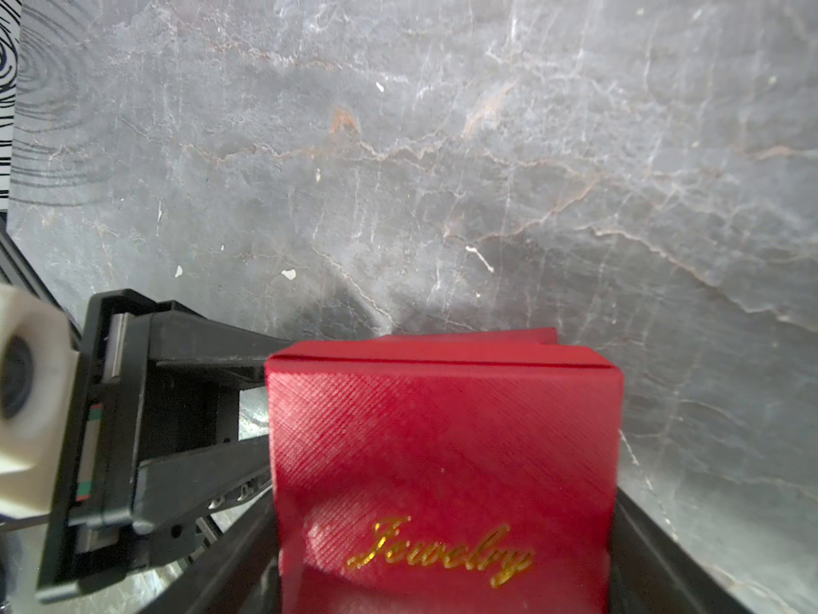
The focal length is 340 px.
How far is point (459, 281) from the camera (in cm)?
14.9
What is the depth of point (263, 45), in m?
0.196
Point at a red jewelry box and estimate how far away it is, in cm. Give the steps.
Pixel: (406, 416)
Edge pixels: (273, 472), (615, 470)
Size in pixels = √((615 − 273)² + (472 − 470)²) = 342 px
Actual size ≈ 7.7 cm
Distance = focal length × actual size / size in pixels = 340 × 7.7 / 342 = 7.7 cm
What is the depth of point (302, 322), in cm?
19.5
